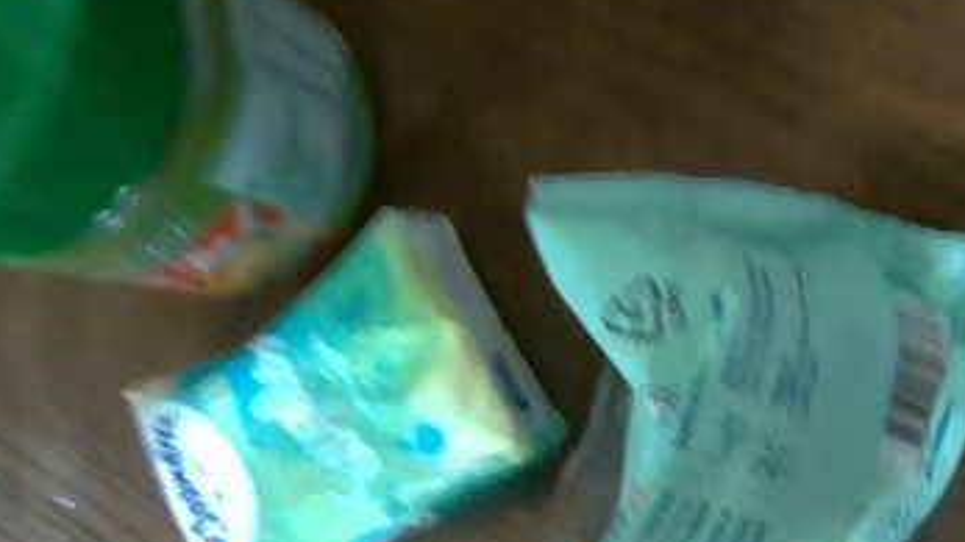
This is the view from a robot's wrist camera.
<question>Is the teal packet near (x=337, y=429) narrow enough to fit between gripper fingers that open to 70 millimeters?
(1) No (2) Yes</question>
<answer>2</answer>
<question>For the teal packet to end up horizontally centred in the image, which way sideways does it need to move?
(1) left (2) right</question>
<answer>2</answer>
